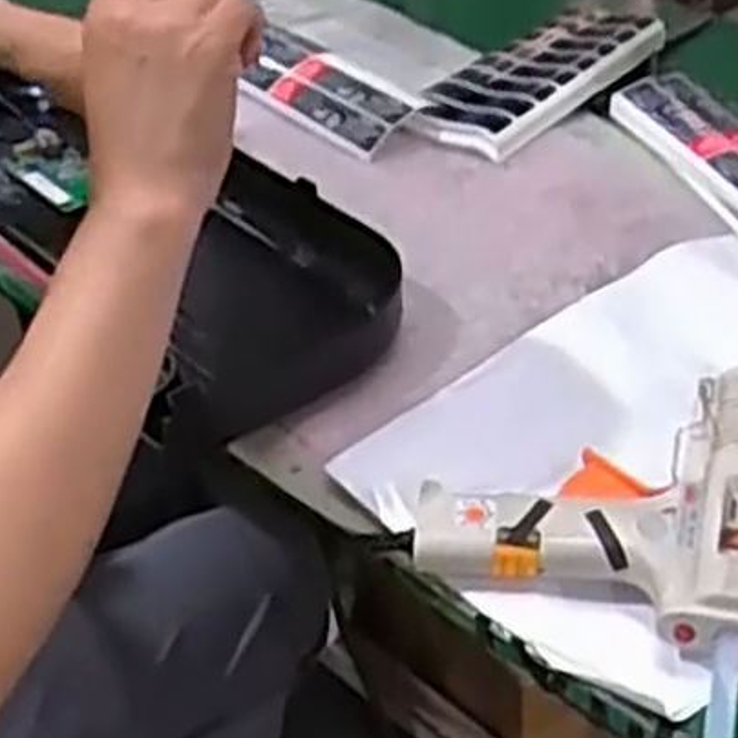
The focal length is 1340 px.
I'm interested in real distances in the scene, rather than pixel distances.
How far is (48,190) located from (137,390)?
1.391ft

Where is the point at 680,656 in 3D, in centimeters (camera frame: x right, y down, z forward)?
(13.3, 12.3, 56.3)

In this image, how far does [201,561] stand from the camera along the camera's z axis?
940 millimetres

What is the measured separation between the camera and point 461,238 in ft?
2.736

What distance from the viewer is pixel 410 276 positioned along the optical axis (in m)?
0.782

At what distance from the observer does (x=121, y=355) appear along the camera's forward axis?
53.4cm

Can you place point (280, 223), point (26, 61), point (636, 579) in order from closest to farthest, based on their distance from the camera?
point (636, 579), point (280, 223), point (26, 61)

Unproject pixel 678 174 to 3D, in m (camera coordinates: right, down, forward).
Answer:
(0.198, -0.124, 0.861)

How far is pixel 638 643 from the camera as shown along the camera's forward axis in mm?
571

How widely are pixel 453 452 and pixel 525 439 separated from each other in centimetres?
3.8

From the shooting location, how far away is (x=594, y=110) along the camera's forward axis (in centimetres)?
95.1

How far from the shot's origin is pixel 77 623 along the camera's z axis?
2.935ft

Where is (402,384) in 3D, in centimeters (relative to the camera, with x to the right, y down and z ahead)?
(1.8, 0.8, 71.6)

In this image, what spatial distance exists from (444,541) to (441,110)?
408mm

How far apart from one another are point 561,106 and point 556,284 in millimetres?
224

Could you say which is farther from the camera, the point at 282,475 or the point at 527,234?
the point at 527,234

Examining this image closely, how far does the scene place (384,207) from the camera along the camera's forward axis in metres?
0.882

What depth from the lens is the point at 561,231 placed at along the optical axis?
2.661ft

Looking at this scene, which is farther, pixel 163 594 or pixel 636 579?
pixel 163 594

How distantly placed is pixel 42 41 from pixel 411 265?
11.59 inches

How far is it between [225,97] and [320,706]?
3.501 ft

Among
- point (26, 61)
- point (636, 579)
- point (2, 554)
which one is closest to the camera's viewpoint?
point (2, 554)

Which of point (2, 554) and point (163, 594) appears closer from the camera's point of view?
point (2, 554)
